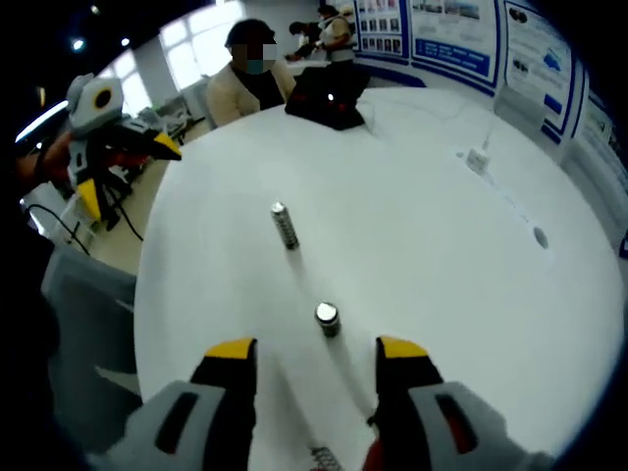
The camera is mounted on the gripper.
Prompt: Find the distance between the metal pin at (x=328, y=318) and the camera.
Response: about 0.117 m

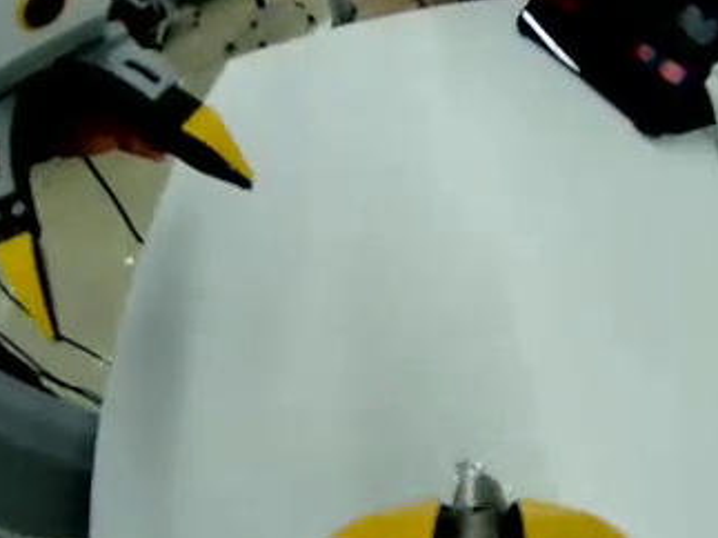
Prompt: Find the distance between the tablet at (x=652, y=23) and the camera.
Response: about 0.274 m

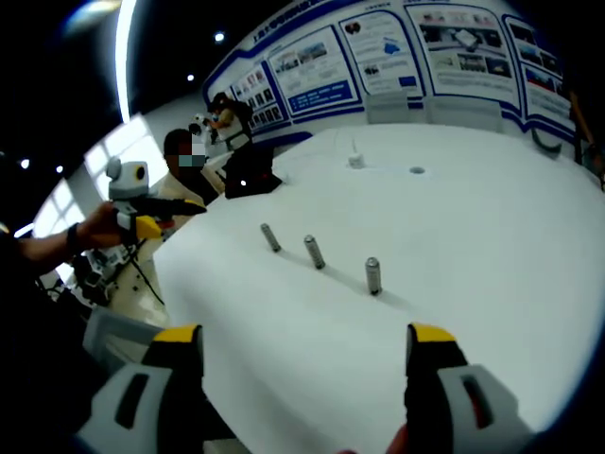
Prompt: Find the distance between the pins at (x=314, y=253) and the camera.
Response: about 0.268 m

